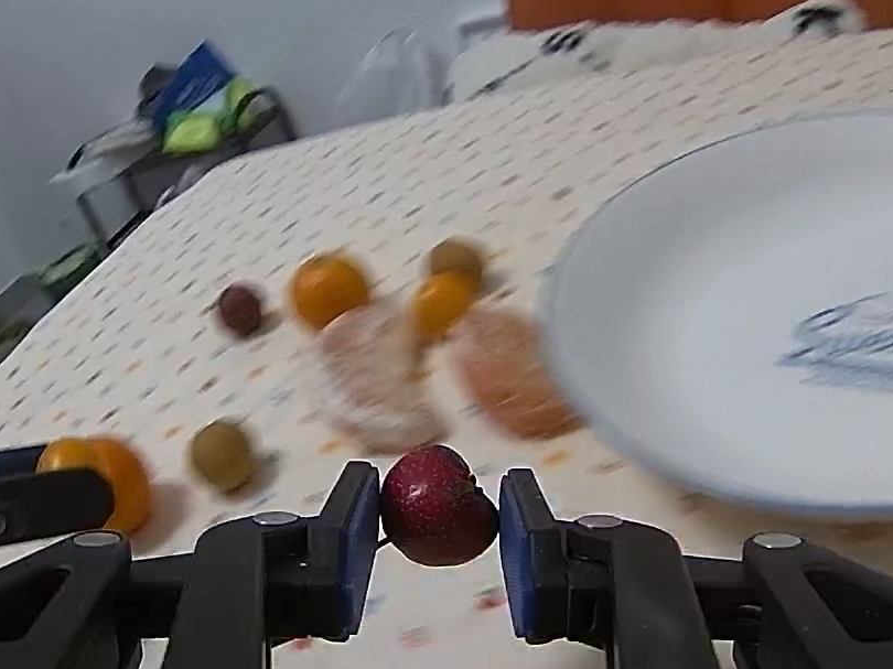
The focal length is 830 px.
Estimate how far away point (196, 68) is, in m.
1.979
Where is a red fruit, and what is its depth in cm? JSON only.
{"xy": [434, 506], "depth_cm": 12.9}
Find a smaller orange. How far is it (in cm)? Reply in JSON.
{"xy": [331, 282], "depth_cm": 35.6}
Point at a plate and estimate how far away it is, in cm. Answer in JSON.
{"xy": [863, 312], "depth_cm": 25.6}
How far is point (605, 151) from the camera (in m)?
0.445
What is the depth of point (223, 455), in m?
0.290
